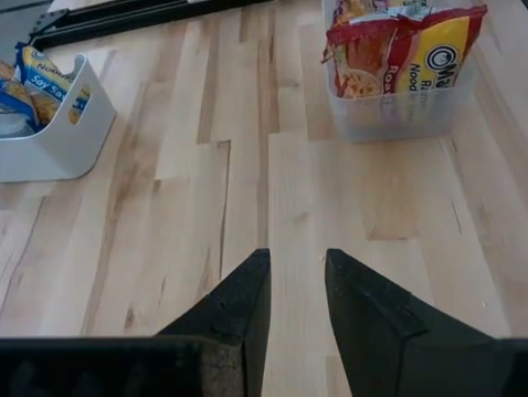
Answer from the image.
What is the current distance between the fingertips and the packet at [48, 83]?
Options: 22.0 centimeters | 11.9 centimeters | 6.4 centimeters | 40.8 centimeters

40.8 centimeters

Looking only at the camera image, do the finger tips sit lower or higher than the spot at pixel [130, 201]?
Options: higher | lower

lower

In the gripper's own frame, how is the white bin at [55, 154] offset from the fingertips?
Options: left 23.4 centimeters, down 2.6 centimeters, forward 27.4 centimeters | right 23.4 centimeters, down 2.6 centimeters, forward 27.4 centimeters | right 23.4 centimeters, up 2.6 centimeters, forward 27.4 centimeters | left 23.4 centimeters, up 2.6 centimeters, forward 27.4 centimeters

left 23.4 centimeters, down 2.6 centimeters, forward 27.4 centimeters

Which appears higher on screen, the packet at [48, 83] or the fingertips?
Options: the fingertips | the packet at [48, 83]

the packet at [48, 83]

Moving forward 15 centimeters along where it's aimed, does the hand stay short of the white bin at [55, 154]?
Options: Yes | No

Yes

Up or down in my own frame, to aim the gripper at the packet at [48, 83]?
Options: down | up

up

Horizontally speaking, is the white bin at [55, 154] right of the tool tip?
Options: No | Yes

No

